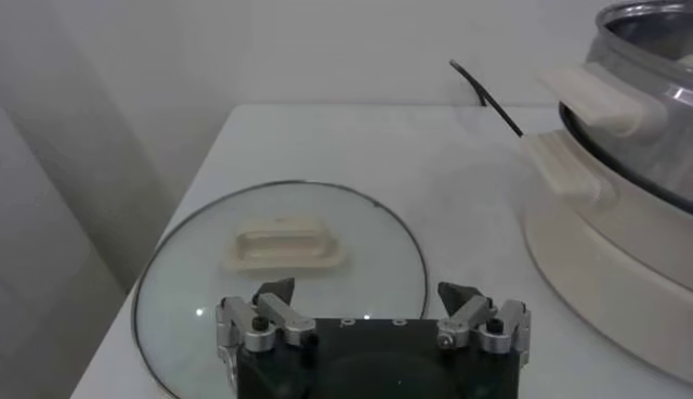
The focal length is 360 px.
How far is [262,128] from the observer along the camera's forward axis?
22.87 inches

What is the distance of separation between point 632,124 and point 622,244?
0.10m

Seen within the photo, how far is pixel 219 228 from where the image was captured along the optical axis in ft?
1.32

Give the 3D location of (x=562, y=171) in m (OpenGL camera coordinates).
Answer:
(0.173, 0.024, -0.285)

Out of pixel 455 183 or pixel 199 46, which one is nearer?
pixel 455 183

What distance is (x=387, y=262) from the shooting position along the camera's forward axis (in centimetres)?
37.3

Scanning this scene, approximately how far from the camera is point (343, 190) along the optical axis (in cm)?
45.8

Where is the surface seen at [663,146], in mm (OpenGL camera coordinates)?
(204, 35, -229)

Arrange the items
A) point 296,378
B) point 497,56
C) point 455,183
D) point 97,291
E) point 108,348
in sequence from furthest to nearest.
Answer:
point 97,291, point 497,56, point 455,183, point 108,348, point 296,378

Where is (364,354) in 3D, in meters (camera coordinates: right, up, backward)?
(0.006, -0.059, -0.138)

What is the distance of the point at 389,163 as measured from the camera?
1.693 ft

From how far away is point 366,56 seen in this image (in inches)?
23.40

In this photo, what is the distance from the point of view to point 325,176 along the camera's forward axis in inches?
19.27

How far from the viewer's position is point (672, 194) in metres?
0.23

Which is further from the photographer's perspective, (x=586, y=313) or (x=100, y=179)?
(x=100, y=179)

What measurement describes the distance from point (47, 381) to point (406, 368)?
0.75 metres

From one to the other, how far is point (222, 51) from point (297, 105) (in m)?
0.15

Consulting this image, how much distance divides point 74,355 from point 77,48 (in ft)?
1.77

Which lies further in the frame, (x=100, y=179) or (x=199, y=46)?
(x=100, y=179)

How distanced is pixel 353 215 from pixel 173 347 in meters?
0.23

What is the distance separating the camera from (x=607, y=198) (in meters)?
0.27

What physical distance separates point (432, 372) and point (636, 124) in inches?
8.41

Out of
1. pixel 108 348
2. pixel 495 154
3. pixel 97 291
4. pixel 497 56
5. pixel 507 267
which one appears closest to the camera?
pixel 108 348
